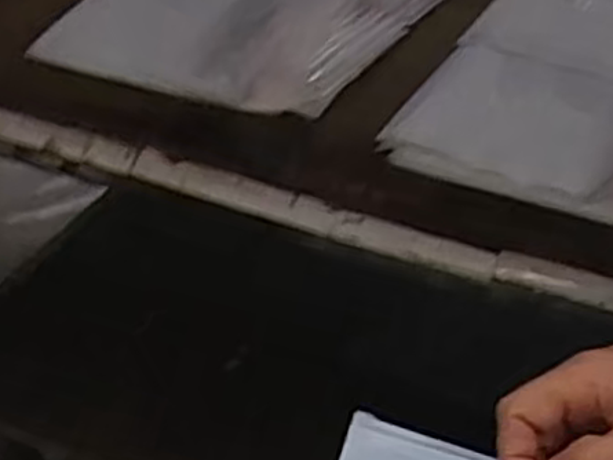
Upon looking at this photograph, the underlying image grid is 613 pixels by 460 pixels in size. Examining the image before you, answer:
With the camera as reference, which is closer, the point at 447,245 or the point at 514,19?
the point at 447,245

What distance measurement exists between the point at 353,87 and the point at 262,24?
95 millimetres

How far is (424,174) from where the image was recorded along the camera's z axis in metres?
0.761

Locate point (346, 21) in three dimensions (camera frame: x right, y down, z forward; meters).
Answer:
(0.040, -0.191, 0.886)

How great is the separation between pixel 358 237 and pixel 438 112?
13.7 centimetres

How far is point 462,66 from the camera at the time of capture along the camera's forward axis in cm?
85.6

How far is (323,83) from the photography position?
2.775 ft

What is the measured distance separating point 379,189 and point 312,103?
0.384 feet

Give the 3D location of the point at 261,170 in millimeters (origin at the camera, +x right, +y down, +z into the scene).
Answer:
(-34, -49, 802)

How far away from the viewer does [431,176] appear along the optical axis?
29.87 inches

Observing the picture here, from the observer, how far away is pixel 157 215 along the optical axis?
80.2 centimetres

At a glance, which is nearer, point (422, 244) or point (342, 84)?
point (422, 244)

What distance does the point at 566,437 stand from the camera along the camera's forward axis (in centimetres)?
39.7

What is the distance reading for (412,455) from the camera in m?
0.403

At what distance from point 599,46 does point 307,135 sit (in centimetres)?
30.0

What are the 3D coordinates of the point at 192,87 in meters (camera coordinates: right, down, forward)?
(-0.096, -0.125, 0.876)

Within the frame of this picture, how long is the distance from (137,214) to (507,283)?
31.2 cm

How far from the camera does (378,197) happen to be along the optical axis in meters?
0.748

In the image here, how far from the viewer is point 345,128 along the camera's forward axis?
0.828m

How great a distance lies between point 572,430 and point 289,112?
1.598 feet
